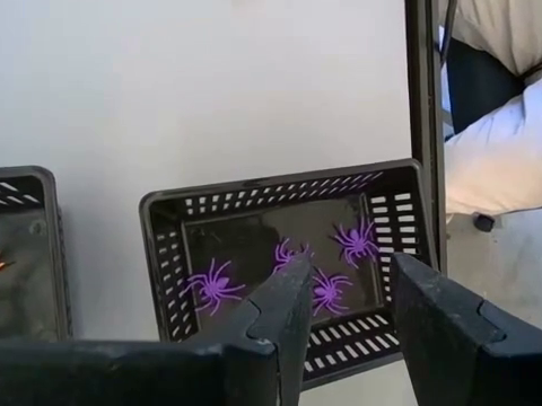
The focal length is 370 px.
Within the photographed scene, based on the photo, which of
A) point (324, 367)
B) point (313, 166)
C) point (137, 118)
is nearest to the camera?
point (324, 367)

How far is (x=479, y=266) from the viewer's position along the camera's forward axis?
1.258m

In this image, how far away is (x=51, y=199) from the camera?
17.3 centimetres

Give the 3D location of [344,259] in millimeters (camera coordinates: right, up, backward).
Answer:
(53, -40, -255)

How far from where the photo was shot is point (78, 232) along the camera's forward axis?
0.222m

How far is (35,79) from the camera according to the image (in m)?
0.222

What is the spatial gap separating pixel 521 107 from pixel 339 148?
52.5 centimetres

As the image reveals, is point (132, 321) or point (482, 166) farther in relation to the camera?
point (482, 166)

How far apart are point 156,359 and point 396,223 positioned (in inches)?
8.70

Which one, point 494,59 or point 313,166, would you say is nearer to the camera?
point 313,166

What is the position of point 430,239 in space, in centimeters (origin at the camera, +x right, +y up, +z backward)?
(9.8, -2.3, -21.6)

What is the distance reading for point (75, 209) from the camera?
0.222 metres

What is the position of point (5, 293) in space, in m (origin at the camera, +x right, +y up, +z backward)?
(-0.143, -0.049, -0.210)

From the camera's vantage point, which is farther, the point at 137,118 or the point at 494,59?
the point at 494,59

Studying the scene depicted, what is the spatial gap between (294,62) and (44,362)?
250 mm

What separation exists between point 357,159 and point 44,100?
0.650 feet

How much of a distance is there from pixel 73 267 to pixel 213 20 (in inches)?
6.96

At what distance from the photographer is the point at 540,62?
0.664 metres

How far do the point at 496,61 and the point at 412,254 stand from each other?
0.682 m

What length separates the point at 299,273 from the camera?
90 mm

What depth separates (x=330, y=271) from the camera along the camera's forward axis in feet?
0.828

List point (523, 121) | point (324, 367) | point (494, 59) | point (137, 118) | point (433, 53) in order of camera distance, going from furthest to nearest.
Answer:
1. point (494, 59)
2. point (523, 121)
3. point (433, 53)
4. point (137, 118)
5. point (324, 367)

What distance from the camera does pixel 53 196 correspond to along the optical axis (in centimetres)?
17.3
